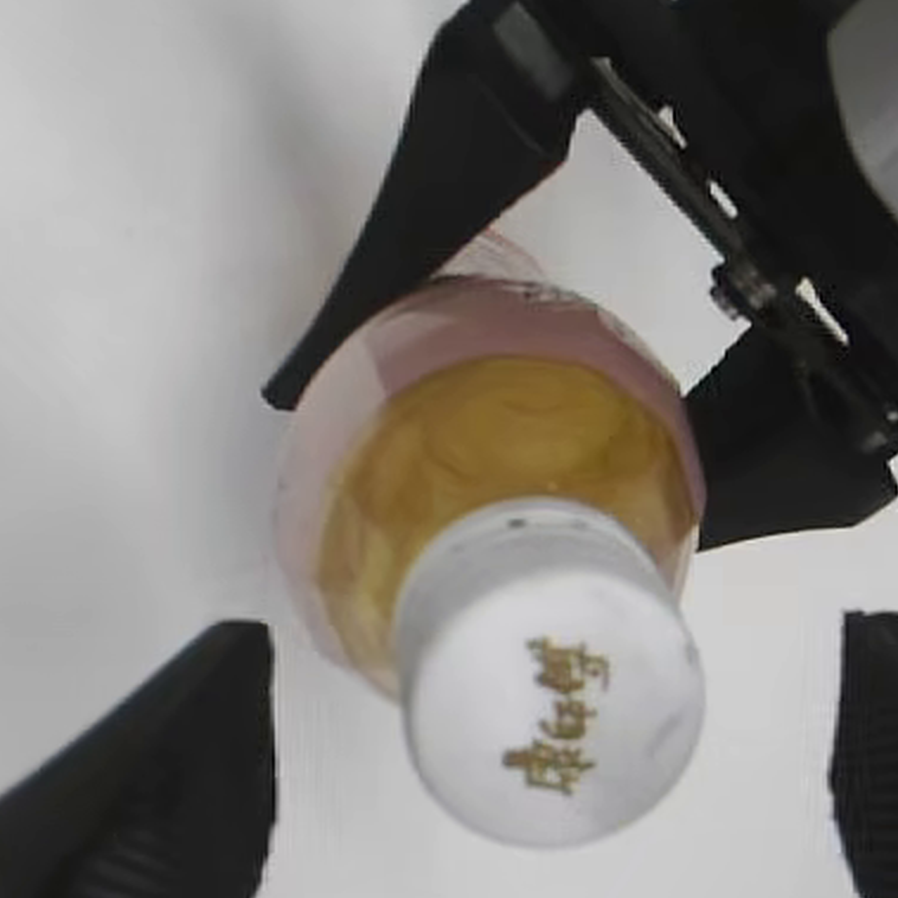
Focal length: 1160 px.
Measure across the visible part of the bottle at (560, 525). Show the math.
Physical size ~ 5.8 cm
Edges: (363, 677), (689, 427)
Apparent size = sqrt((689 - 363)**2 + (677 - 427)**2) = 411 px
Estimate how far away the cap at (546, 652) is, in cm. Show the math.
Physical size ~ 3.7 cm
Edges: (522, 500), (577, 843)
Apparent size = sqrt((577 - 522)**2 + (843 - 500)**2) = 347 px
Depth = focal length * physical size / apparent size = 1160 * 3.7 / 347 = 12.4 cm
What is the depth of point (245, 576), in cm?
34.3
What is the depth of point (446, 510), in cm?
14.1
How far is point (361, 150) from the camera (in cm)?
33.3
